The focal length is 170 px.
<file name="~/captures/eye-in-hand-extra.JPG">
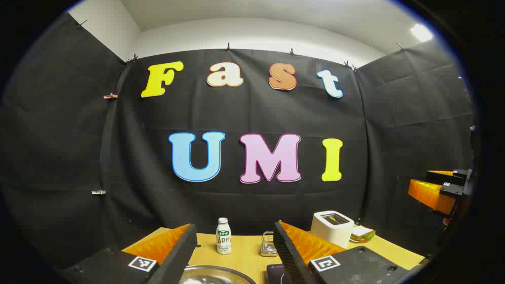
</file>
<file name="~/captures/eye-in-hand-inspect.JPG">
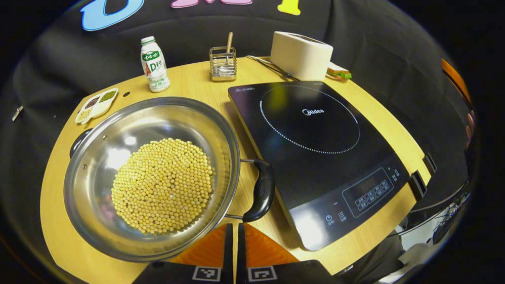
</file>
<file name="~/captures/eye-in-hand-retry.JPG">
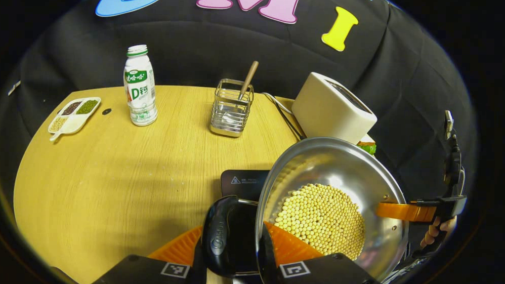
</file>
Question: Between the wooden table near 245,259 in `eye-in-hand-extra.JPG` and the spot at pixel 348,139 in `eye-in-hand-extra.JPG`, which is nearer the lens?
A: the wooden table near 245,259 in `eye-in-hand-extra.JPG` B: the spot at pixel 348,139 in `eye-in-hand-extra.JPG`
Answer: A

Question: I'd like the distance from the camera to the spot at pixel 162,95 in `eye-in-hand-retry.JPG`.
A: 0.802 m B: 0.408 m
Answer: B

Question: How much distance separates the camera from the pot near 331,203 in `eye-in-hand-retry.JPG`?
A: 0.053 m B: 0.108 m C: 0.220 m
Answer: C

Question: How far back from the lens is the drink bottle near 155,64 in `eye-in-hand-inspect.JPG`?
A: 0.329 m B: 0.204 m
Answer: A

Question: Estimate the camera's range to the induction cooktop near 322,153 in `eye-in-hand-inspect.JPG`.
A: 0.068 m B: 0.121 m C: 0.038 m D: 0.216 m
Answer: D

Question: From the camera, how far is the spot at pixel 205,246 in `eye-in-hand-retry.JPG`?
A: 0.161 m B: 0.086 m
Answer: B

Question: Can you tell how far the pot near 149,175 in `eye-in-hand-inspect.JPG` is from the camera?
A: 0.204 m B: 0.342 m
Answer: A

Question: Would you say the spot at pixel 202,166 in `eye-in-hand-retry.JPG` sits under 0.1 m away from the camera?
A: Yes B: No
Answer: B

